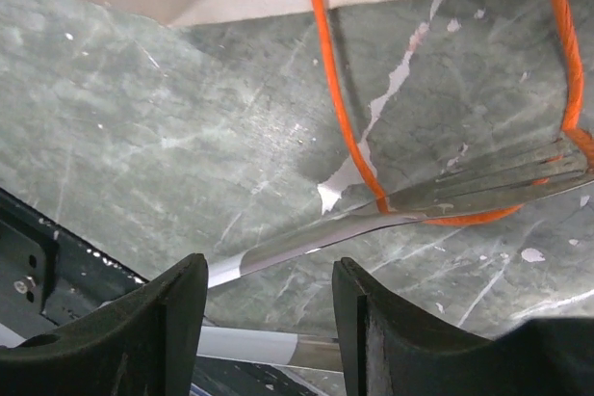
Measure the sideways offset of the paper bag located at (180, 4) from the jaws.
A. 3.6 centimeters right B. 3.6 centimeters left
B.
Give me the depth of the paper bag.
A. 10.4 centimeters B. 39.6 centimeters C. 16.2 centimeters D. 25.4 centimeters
C.
